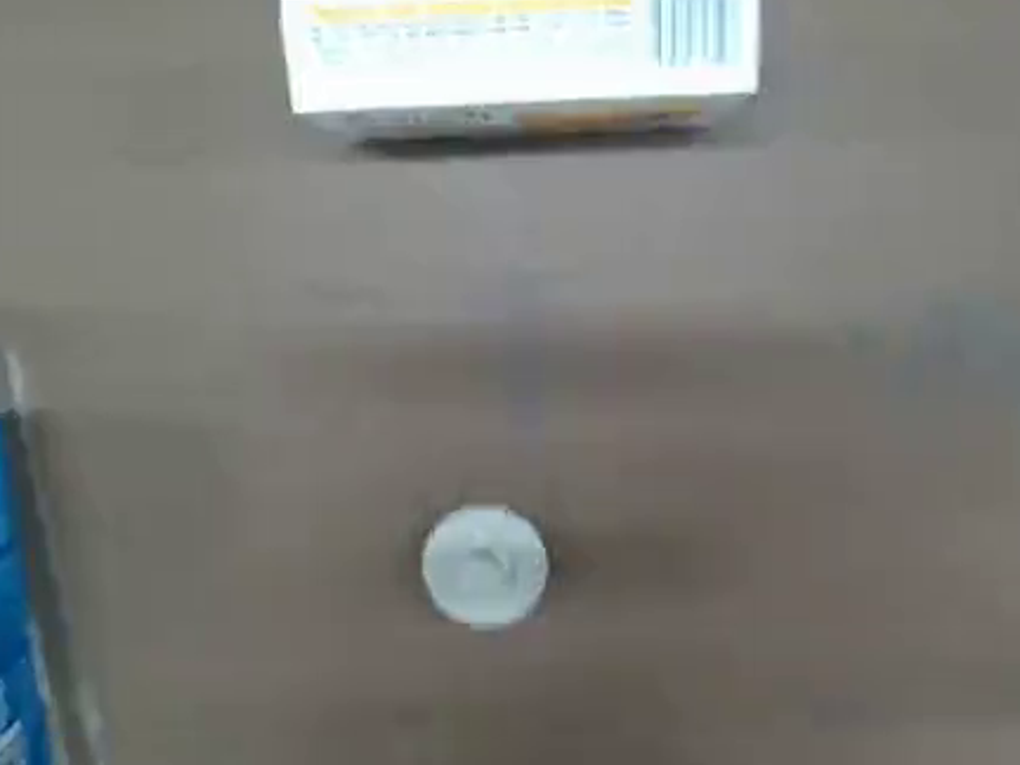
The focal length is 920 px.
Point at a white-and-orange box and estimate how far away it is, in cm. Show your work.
Pixel: (520, 53)
Edge pixels: (286, 76), (760, 53)
Apparent span = sqrt((760 - 286)^2 + (76 - 53)^2) = 475 px
Real span ≈ 15.7 cm
Depth = focal length * real span / apparent span = 920 * 15.7 / 475 = 30.4 cm
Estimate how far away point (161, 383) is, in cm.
42.4
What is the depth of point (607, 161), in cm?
39.8
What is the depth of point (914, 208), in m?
0.403
